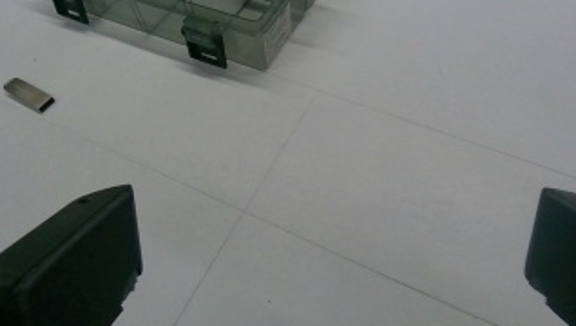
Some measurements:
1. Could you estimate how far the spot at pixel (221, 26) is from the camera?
24 cm
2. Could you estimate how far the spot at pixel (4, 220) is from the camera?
22 cm
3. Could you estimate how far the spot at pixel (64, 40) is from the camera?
29 cm
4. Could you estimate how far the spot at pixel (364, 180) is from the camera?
22 cm
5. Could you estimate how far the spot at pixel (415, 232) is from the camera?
20 cm
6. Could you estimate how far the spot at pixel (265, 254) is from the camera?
20 cm
